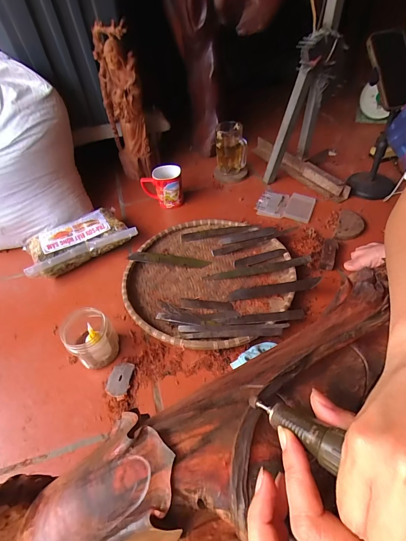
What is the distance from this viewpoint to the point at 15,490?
19.8 cm

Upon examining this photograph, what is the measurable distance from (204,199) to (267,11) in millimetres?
485

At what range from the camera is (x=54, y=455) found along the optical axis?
0.432 m

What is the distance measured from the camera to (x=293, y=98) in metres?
0.712

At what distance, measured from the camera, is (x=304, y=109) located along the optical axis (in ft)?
2.433

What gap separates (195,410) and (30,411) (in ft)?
1.248

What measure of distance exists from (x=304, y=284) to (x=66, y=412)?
0.454 m

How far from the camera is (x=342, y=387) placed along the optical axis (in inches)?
9.13

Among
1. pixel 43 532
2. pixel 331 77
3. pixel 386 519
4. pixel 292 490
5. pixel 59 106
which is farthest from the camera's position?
pixel 59 106

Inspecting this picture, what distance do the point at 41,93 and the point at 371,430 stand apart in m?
0.904

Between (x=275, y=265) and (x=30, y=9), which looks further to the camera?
(x=30, y=9)

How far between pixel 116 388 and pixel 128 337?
0.096 metres

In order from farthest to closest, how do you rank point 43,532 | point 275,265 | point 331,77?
point 331,77
point 275,265
point 43,532

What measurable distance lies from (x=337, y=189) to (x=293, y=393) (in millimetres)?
675

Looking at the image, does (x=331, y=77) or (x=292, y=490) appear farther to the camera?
(x=331, y=77)

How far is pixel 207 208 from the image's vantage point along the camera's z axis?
0.817 meters

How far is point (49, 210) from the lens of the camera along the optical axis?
2.377 ft

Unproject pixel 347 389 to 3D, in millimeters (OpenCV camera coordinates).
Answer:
(111, 91, 231)

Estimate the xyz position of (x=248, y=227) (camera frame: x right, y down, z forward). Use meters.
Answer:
(0.105, -0.098, 0.692)

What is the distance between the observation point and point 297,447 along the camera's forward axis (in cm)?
16.5

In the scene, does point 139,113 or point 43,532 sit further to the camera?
point 139,113

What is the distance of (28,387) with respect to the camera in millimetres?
497

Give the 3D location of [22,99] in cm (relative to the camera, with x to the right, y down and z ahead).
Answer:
(-43.3, -41.2, 72.4)
